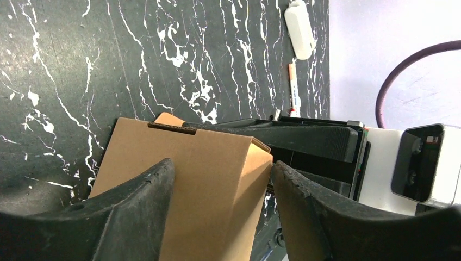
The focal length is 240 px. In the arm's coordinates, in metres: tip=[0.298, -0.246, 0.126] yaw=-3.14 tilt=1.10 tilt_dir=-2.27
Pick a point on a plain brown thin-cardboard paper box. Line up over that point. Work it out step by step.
Plain brown thin-cardboard paper box: pixel (221, 160)
Spot straight below the gripper: (222, 160)
Gap right in the image ≈ -0.014 m
Gap up in the image ≈ 0.005 m
Image right, in the arm's axes = (cos(yaw), sin(yaw)) = (cos(-3.14), sin(-3.14)) = (-1.000, -0.002)
Image up, in the arm's axes = (-sin(yaw), cos(yaw)) = (0.002, -1.000)
Move = gap right × image right + gap up × image up = -0.014 × (-1.000, -0.002) + 0.005 × (0.002, -1.000) = (0.014, -0.005) m
New position = tip + move = (0.298, -0.246) + (0.014, -0.005) = (0.312, -0.251) m
Distance to move = √(0.014² + (-0.005)²) = 0.015 m
Already lined up (within 0.02 m)? 0.015 < 0.02, so yes
